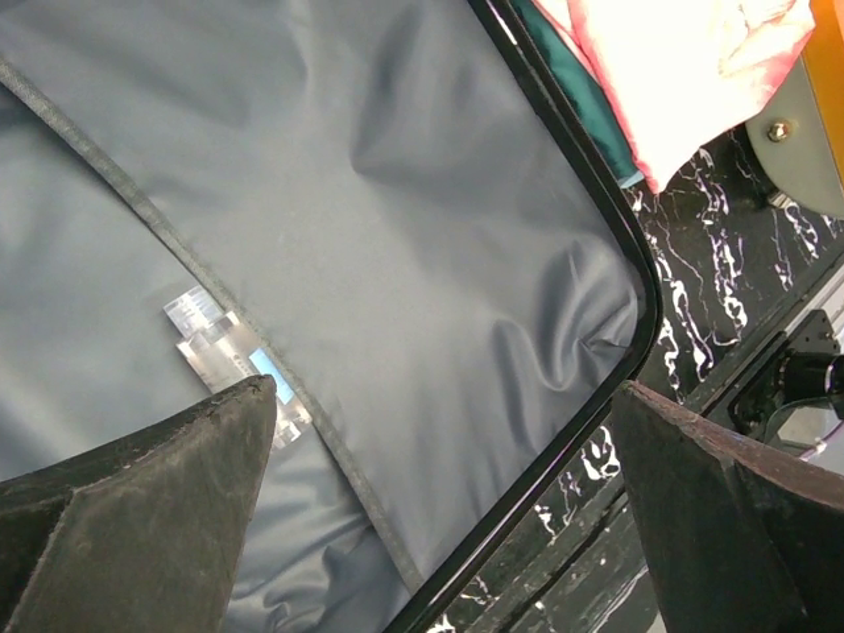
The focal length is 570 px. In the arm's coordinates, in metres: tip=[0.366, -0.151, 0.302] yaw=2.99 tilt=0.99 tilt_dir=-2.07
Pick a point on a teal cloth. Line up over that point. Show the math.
Teal cloth: pixel (590, 104)
Spot straight below the gripper: (266, 358)
Error right in the image ≈ 0.202 m
Error up in the image ≈ 0.177 m
Image right, in the arm's axes = (cos(yaw), sin(yaw)) = (cos(2.99), sin(2.99)) = (-0.989, 0.151)
Image up, in the arm's axes = (-sin(yaw), cos(yaw)) = (-0.151, -0.989)
Move = error right × image right + error up × image up = 0.202 × (-0.989, 0.151) + 0.177 × (-0.151, -0.989) = (-0.227, -0.145) m
New position = tip + move = (0.366, -0.151) + (-0.227, -0.145) = (0.139, -0.296) m
Length of the move = √((-0.227)² + (-0.145)²) = 0.269 m
Lined up before moving (within 0.02 m)? 0.269 ≥ 0.02, so no
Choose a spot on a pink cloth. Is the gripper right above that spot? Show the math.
Pink cloth: pixel (687, 62)
Spot straight below the gripper: (266, 358)
Error right in the image ≈ 0.274 m
Error up in the image ≈ 0.216 m
Image right, in the arm's axes = (cos(yaw), sin(yaw)) = (cos(2.99), sin(2.99)) = (-0.989, 0.151)
Image up, in the arm's axes = (-sin(yaw), cos(yaw)) = (-0.151, -0.989)
Move = error right × image right + error up × image up = 0.274 × (-0.989, 0.151) + 0.216 × (-0.151, -0.989) = (-0.304, -0.172) m
New position = tip + move = (0.366, -0.151) + (-0.304, -0.172) = (0.062, -0.323) m
Length of the move = √((-0.304)² + (-0.172)²) = 0.349 m
Lined up (within 0.02 m)? 0.349 ≥ 0.02, so no
